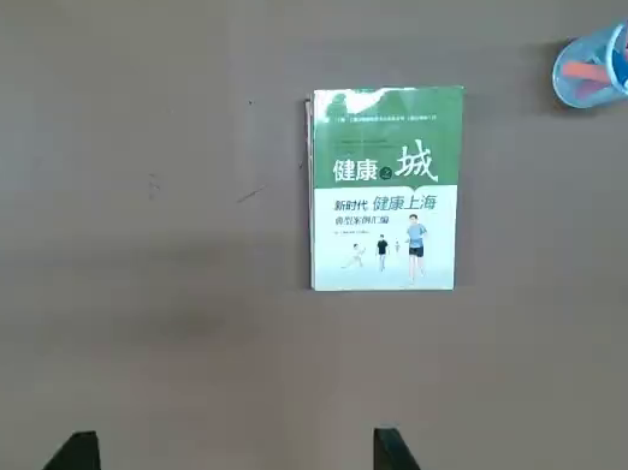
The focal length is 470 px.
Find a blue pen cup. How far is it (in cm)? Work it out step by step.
Pixel: (599, 49)
Edge pixels: (584, 36), (606, 104)
Apparent span = √((606 − 584)² + (104 − 36)²) = 71 px
Real span ≈ 8.3 cm
Depth = focal length × real span / apparent span = 470 × 8.3 / 71 = 54.9 cm
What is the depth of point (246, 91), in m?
0.580
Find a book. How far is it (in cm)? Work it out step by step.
Pixel: (383, 146)
Edge pixels: (384, 87), (387, 288)
Apparent span = √((387 − 384)² + (288 − 87)²) = 201 px
Real span ≈ 23.9 cm
Depth = focal length × real span / apparent span = 470 × 23.9 / 201 = 55.9 cm
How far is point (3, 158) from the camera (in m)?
0.602
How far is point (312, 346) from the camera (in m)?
0.645
